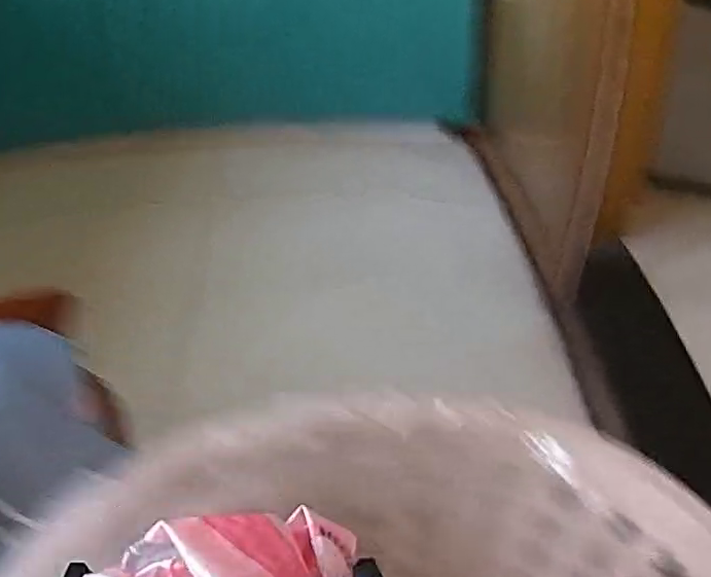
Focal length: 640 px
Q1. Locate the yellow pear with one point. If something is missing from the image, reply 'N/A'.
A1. N/A

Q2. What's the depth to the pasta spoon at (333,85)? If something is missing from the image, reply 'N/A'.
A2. N/A

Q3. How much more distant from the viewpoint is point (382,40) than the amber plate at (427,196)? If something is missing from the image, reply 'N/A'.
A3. N/A

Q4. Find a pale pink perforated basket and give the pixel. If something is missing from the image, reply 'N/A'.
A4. (648,572)

